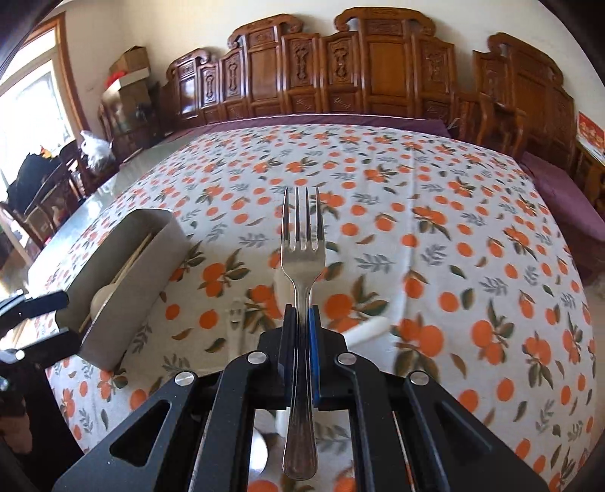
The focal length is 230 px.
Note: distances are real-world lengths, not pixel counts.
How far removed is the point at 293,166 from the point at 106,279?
36.1 centimetres

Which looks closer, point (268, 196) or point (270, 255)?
point (270, 255)

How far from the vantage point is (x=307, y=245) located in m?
0.146

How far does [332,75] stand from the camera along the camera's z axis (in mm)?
940

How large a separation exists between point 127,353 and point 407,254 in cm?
31.7

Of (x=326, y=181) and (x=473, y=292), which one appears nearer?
(x=473, y=292)

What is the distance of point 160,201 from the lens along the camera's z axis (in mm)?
397

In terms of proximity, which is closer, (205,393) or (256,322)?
(205,393)

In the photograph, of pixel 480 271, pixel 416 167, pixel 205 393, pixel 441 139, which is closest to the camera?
pixel 205 393

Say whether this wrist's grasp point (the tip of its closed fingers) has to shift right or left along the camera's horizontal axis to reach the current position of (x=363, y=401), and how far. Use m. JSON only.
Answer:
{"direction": "right", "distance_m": 0.017}

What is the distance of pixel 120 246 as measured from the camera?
26.9 centimetres

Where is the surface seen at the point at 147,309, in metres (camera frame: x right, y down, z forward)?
(-0.173, 0.060, 0.216)

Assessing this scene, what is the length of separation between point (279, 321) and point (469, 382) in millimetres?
171

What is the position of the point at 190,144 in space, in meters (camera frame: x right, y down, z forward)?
(-0.376, -0.376, 0.662)

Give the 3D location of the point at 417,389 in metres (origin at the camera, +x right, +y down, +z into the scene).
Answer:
(0.038, 0.043, 0.060)

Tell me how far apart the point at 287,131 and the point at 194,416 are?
626 mm

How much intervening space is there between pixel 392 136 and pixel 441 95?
74.5 centimetres

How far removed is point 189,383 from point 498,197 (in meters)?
0.438

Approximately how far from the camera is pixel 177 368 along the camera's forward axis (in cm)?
17.2

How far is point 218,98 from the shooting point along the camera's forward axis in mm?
1259

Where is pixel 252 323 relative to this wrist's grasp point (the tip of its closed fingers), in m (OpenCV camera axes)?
(-0.045, 0.023, 0.068)

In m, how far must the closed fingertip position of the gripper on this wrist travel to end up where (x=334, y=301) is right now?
0.077

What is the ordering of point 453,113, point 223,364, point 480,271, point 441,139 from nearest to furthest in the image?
1. point 223,364
2. point 480,271
3. point 441,139
4. point 453,113

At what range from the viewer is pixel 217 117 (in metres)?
1.344

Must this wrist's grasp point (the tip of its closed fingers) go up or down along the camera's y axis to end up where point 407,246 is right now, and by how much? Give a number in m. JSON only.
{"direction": "up", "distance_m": 0.046}

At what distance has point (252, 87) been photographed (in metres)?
1.136

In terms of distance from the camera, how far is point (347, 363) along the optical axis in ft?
0.248
